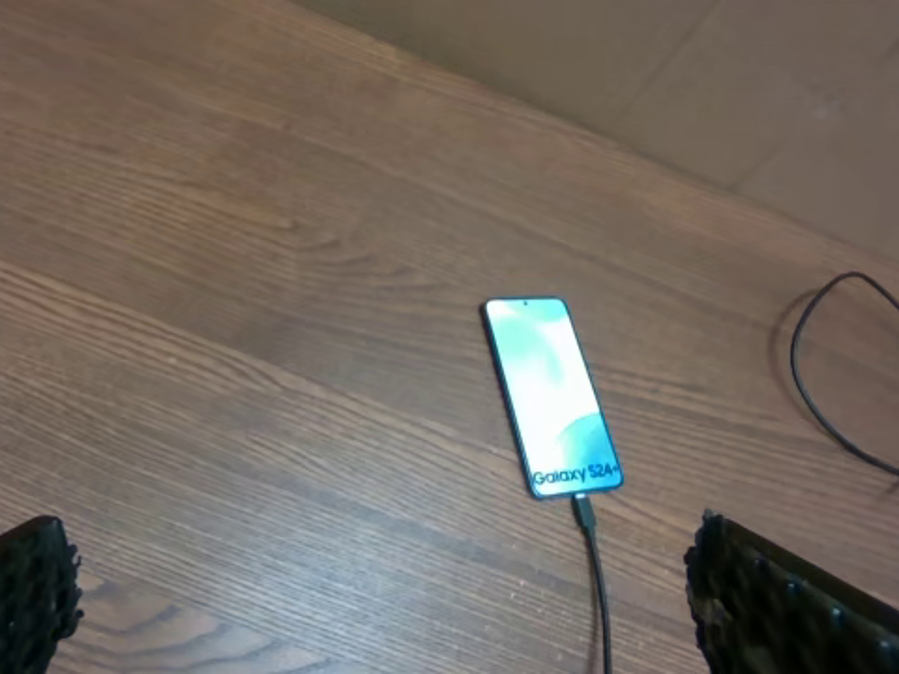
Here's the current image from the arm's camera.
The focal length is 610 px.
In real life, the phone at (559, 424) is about fifteen centimetres long.
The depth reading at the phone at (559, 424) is forty-five centimetres.
